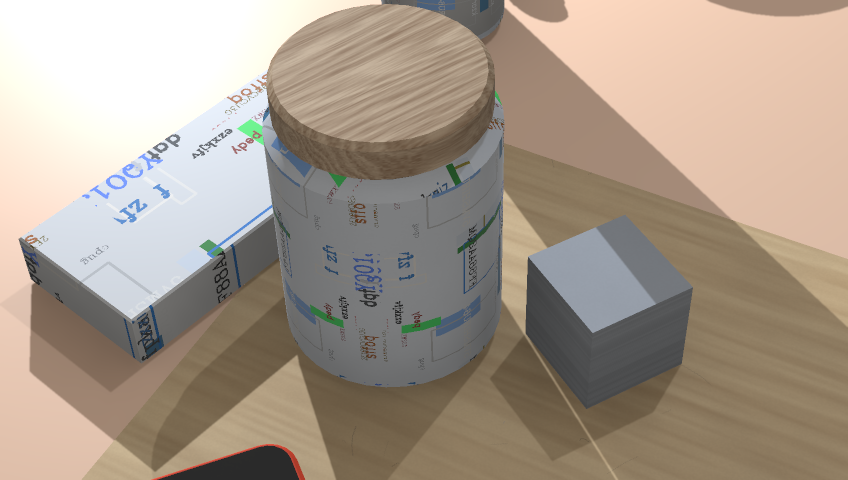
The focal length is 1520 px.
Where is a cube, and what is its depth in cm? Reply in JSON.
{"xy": [606, 310], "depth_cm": 49.0}
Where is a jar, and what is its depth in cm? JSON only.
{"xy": [387, 192], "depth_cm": 45.1}
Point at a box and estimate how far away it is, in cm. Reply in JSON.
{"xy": [165, 230], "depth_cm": 54.4}
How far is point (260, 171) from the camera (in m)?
0.56
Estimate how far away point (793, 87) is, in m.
0.62
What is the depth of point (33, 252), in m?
0.54
